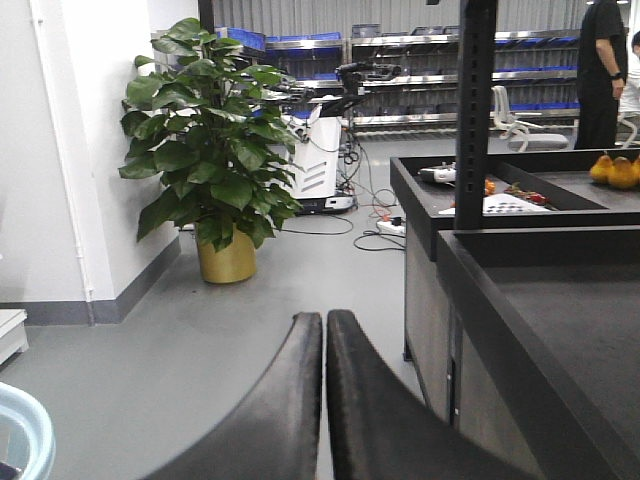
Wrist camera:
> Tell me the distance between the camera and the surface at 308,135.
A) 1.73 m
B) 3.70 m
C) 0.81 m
B
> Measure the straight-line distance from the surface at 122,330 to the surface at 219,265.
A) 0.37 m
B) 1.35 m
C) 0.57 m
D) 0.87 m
C
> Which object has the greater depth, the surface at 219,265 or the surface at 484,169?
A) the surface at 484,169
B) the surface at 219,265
B
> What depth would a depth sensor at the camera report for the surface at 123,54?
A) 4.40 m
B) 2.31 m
B
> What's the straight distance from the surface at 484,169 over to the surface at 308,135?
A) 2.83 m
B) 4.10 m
A
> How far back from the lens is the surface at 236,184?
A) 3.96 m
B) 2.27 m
B
